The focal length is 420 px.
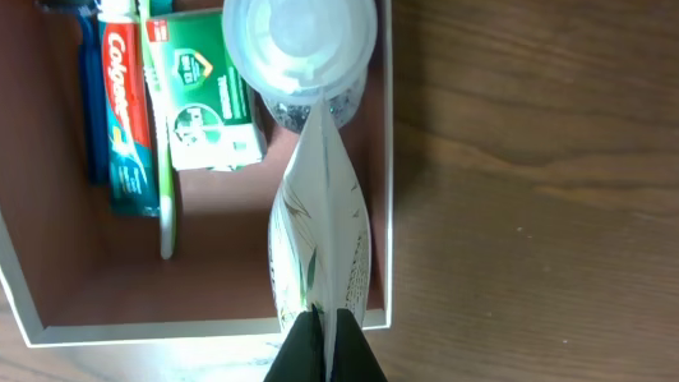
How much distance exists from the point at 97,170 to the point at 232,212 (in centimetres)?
9.0

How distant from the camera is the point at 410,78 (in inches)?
10.27

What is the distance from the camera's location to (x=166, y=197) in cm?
27.0

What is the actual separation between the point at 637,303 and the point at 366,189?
0.769 ft

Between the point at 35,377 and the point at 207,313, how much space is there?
0.730 ft

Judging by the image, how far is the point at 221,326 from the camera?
21.9 centimetres

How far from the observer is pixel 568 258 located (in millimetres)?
311

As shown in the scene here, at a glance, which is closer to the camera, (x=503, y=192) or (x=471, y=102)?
(x=471, y=102)

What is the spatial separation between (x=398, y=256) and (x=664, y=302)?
21.3 centimetres

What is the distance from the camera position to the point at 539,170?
28.6 centimetres

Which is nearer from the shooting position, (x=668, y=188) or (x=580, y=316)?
(x=668, y=188)

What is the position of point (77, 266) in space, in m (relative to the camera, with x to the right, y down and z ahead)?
(-0.166, 0.048, 0.255)

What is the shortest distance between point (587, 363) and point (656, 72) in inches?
9.13

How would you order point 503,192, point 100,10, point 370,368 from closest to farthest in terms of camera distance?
1. point 370,368
2. point 100,10
3. point 503,192

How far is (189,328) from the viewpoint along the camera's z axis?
21.6 cm

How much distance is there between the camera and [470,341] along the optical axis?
33.5 centimetres

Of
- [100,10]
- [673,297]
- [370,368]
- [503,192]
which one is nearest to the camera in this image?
[370,368]

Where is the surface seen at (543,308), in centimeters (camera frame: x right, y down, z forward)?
(15.8, 9.1, 32.6)

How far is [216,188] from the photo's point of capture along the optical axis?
278 millimetres

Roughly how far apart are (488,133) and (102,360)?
0.344m

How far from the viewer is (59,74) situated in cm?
24.7

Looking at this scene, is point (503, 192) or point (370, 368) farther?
point (503, 192)

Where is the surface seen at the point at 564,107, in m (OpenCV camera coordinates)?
(0.145, -0.054, 0.271)
